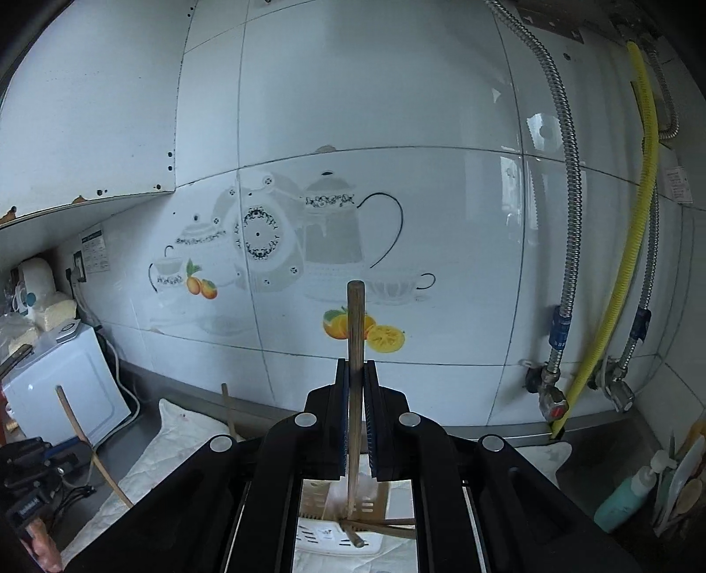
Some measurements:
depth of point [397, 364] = 13.1 inches
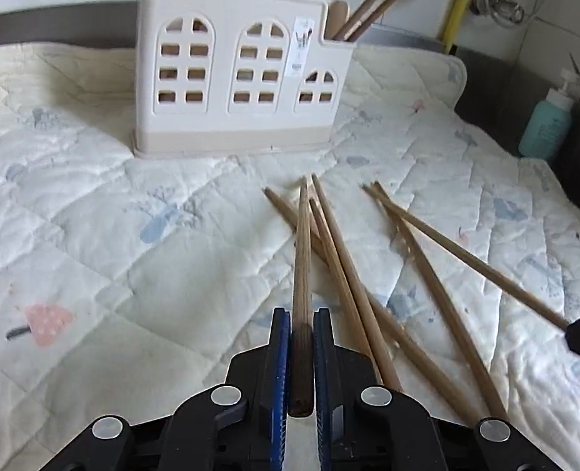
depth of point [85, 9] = 13.0 inches
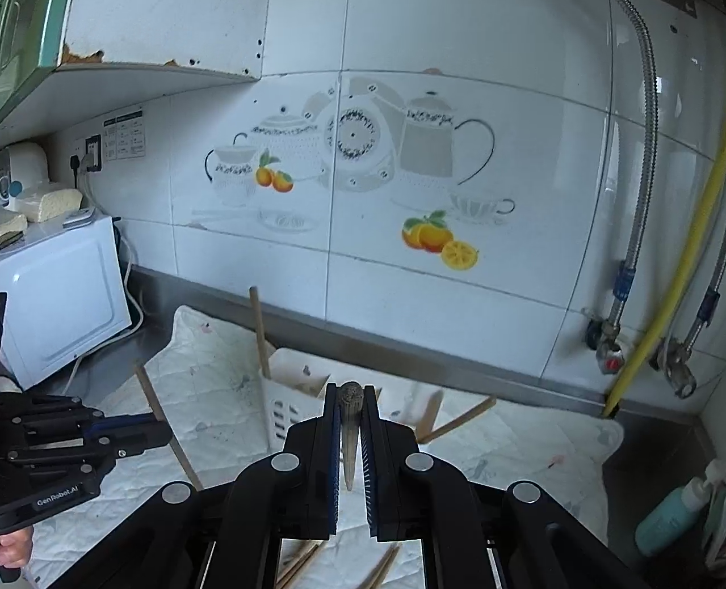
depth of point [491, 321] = 17.3 inches
